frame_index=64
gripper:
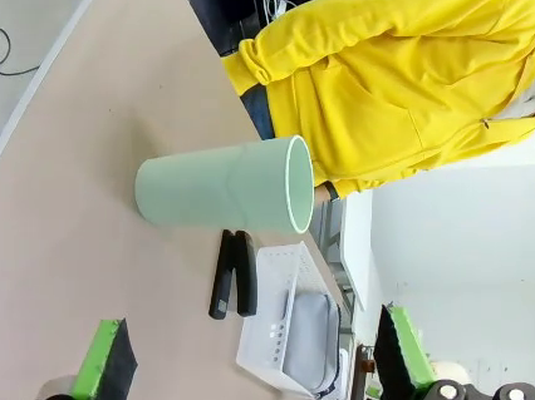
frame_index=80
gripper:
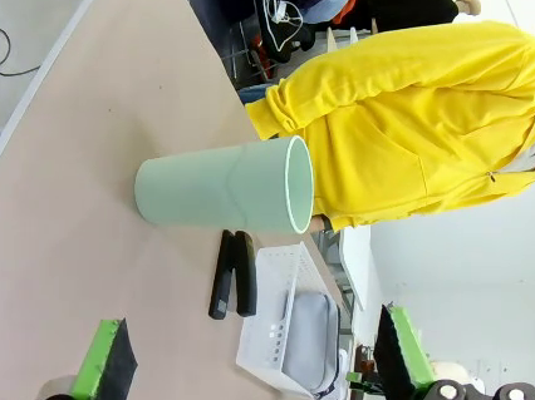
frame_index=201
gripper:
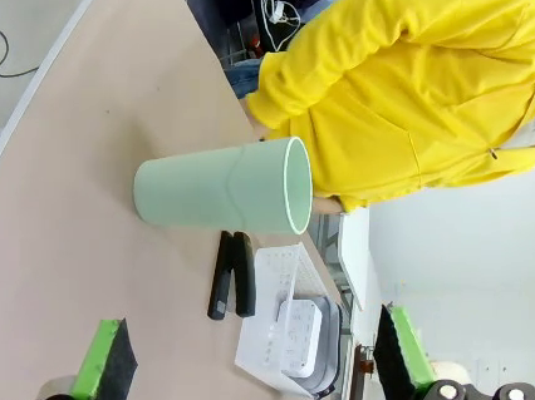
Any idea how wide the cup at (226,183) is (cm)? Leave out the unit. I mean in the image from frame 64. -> 7.5
